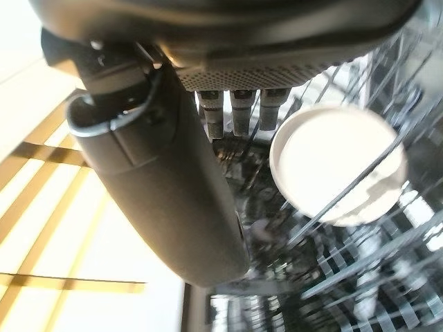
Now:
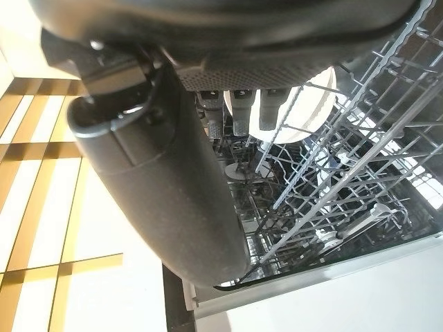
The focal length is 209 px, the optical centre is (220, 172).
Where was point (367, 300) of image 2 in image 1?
out of view
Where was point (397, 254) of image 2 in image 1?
out of view
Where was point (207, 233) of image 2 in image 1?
on the gripper
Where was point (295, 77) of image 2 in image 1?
on the gripper
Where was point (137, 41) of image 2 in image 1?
on the gripper
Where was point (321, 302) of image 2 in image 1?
out of view
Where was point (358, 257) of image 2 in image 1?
out of view
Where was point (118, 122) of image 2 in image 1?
on the gripper
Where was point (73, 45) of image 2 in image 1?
on the gripper
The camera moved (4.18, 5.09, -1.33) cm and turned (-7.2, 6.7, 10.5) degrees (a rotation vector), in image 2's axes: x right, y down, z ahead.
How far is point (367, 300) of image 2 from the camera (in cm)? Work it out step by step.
In image 1: out of view, so can't triangulate
Depth by eye ≈ 29.8 cm
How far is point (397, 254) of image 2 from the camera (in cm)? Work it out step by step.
In image 1: out of view, so can't triangulate
Depth by eye ≈ 38.5 cm
